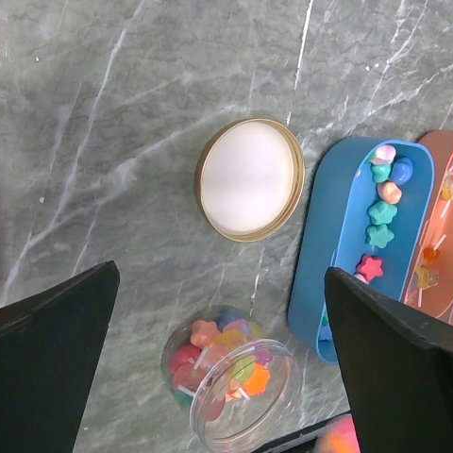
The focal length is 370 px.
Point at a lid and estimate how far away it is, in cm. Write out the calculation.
Pixel: (250, 169)
Opposite edges: (250, 120), (250, 241)
Apparent size = 241 - 120 = 121 px
Physical size ≈ 8.5 cm
Distance = focal length * physical size / apparent size = 370 * 8.5 / 121 = 26.0 cm
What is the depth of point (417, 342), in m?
0.075
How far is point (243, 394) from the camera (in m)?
0.256
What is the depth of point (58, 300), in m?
0.102
